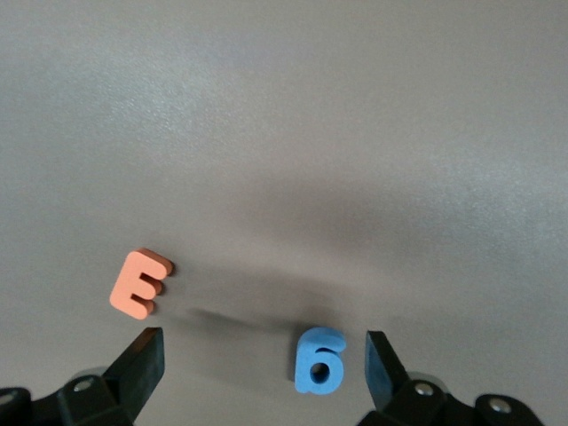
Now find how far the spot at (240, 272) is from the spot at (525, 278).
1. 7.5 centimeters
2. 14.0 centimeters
2.

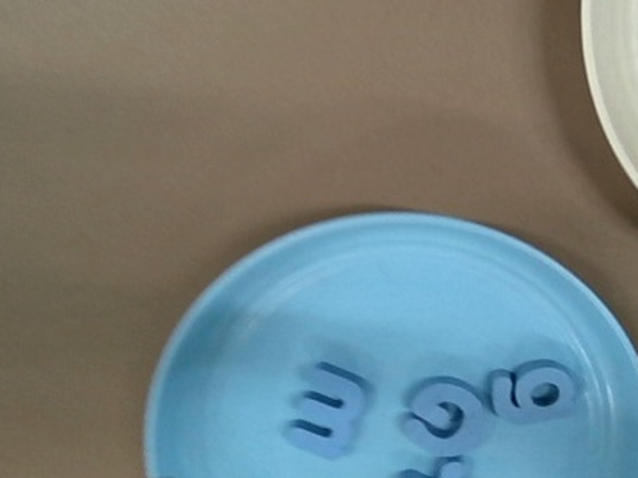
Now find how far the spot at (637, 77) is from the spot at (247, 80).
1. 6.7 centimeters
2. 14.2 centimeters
2.

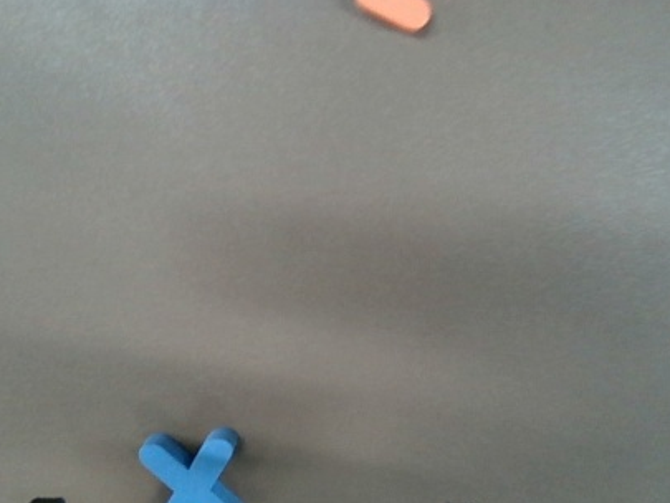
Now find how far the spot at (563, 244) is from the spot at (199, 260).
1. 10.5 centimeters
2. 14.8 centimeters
1.

